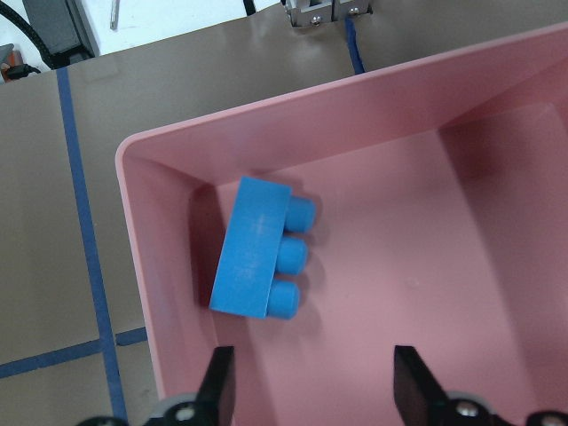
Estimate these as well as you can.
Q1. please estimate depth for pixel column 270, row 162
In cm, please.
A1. approximately 31.0 cm

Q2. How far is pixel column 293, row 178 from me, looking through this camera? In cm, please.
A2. approximately 32.7 cm

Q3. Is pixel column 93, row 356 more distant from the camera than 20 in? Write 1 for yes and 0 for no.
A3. 0

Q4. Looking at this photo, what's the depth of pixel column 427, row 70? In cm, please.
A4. approximately 23.1 cm

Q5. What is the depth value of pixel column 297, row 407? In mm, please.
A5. approximately 297 mm

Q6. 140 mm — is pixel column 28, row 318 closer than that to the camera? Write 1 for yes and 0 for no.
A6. 0

